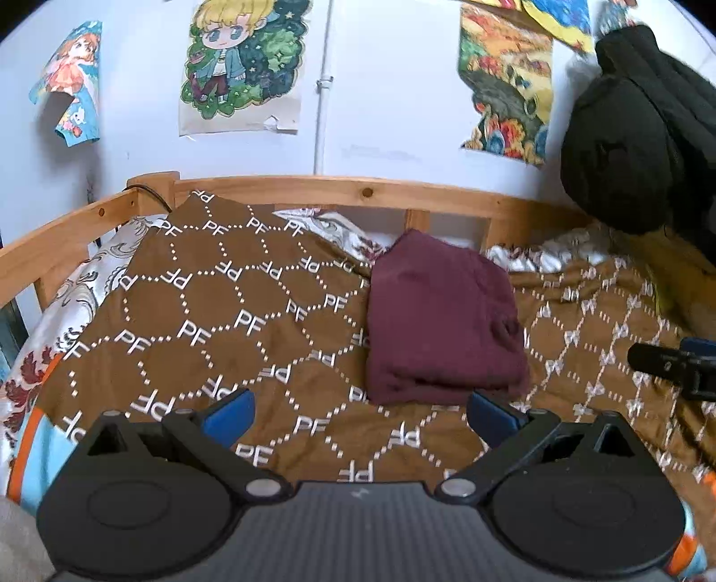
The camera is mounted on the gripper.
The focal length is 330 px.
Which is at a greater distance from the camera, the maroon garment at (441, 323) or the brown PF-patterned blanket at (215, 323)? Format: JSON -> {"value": "maroon garment"}
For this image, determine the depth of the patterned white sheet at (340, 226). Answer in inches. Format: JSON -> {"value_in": 24.7}
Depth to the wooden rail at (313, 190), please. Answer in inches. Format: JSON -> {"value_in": 23.8}
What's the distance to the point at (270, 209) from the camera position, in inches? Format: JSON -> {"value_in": 23.7}
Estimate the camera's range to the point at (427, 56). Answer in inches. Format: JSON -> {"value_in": 21.6}
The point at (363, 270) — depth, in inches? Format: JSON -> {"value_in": 21.4}
